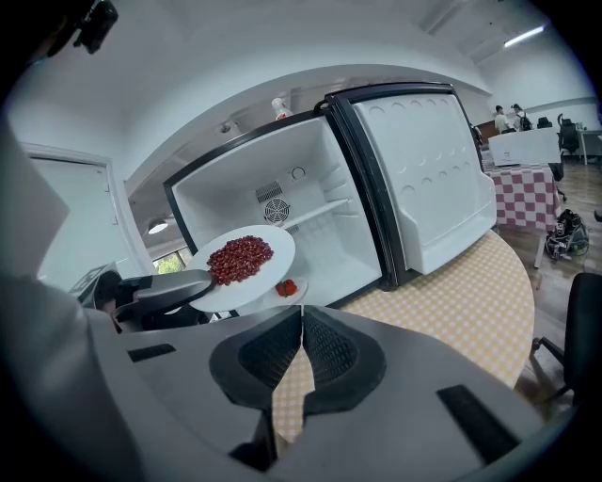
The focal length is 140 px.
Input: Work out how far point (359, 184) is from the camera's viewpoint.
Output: 28.4 cm
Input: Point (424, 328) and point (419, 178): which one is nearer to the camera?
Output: point (424, 328)
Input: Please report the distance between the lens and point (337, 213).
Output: 45.1 cm
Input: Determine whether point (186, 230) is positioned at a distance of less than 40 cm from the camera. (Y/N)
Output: Y
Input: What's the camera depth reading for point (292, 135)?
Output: 28.0 cm
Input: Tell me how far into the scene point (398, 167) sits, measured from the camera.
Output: 23.4 cm
